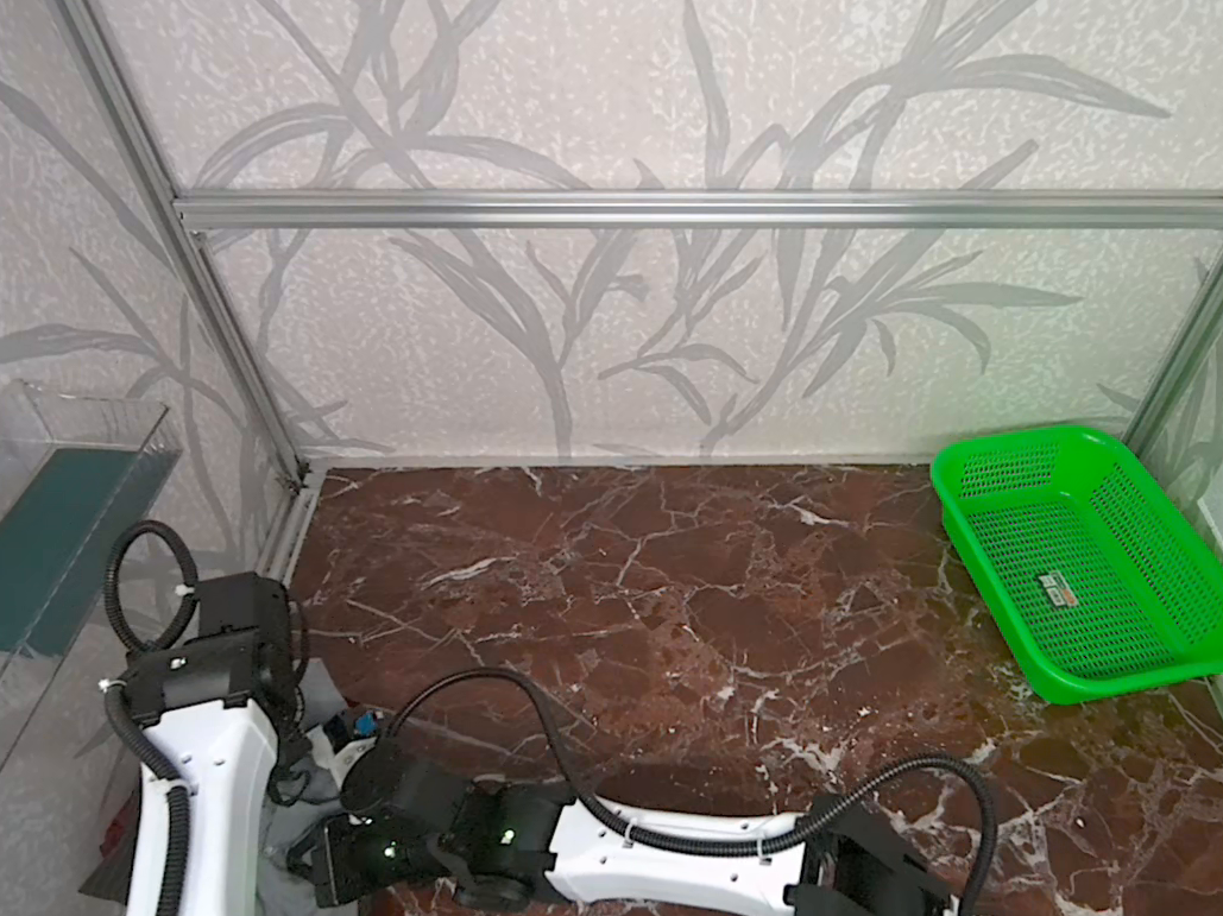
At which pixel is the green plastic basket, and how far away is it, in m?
(1085, 577), 1.115 m
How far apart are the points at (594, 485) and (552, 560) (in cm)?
14.2
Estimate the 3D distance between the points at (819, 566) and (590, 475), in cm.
34.8
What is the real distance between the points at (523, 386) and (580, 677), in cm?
41.6
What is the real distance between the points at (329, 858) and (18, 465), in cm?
45.2
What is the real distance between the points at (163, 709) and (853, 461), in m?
0.958
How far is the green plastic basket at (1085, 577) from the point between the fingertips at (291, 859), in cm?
95.6
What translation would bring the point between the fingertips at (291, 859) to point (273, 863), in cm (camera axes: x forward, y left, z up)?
-1.5, 0.8, 0.3
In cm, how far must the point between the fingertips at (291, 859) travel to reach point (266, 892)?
3.1
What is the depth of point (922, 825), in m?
0.915
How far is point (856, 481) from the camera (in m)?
1.235
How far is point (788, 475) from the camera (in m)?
1.243
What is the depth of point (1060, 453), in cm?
117.3
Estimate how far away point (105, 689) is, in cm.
54.2
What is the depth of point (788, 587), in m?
1.116
